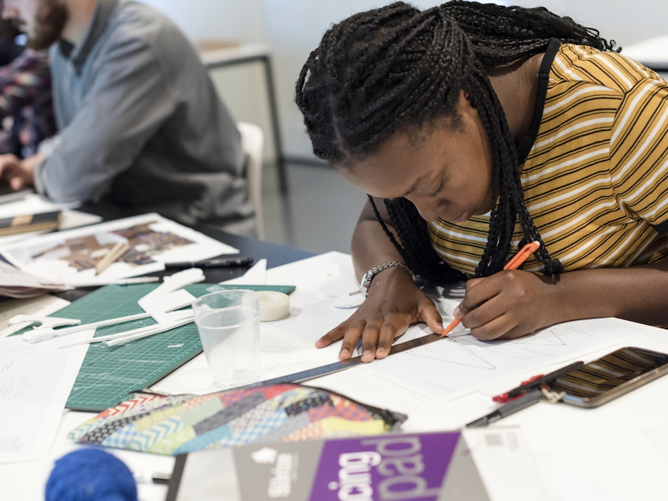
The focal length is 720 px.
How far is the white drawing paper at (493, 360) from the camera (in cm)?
94.7
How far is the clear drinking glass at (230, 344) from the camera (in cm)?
97.6
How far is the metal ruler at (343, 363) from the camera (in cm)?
96.2
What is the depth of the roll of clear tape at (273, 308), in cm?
118.1
